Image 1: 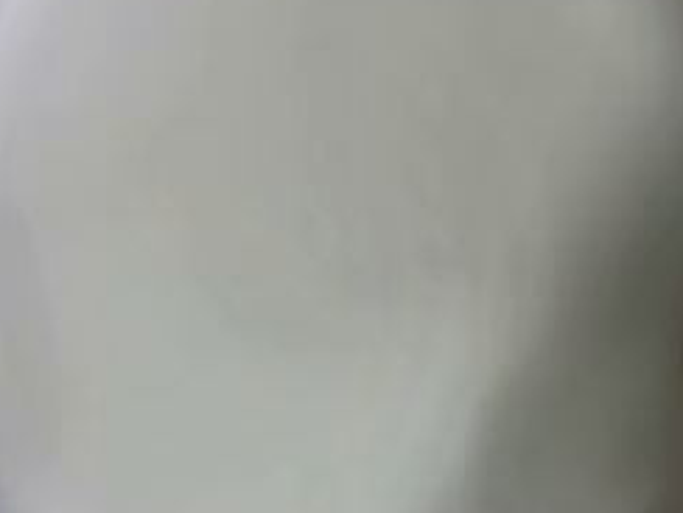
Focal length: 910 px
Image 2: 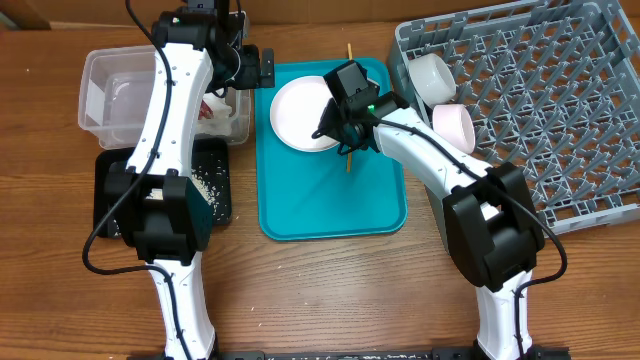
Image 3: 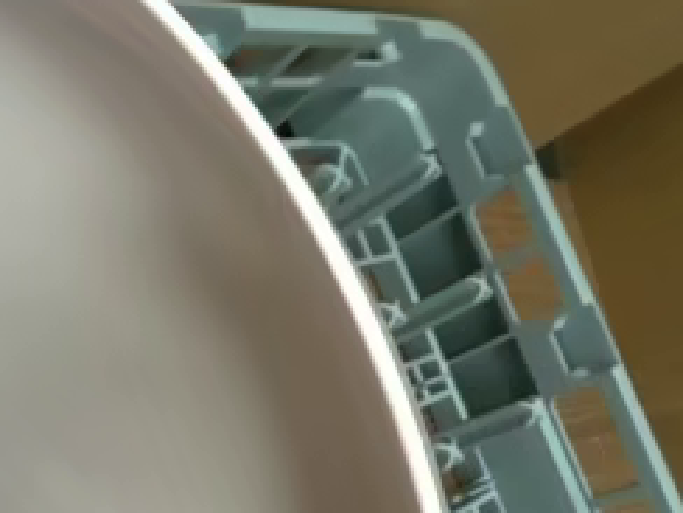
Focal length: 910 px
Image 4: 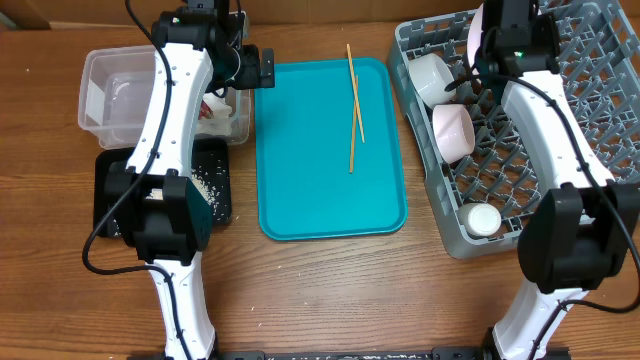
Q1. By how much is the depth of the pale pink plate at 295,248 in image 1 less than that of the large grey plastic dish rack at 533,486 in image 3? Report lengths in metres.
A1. 0.213 meters

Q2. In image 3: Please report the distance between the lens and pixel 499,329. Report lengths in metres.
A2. about 0.408 meters

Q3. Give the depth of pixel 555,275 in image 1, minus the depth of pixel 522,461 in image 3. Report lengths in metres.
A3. -0.242 meters

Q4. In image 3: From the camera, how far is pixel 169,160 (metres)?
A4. about 0.125 meters

